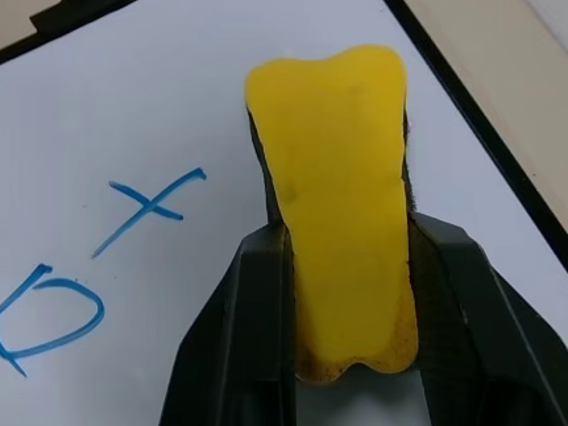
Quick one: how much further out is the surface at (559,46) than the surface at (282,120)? 0.048 m
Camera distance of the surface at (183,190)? 0.138 m
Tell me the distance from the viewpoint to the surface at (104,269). 0.137 m
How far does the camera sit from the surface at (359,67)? 0.105 m
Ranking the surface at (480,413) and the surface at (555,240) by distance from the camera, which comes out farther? the surface at (555,240)
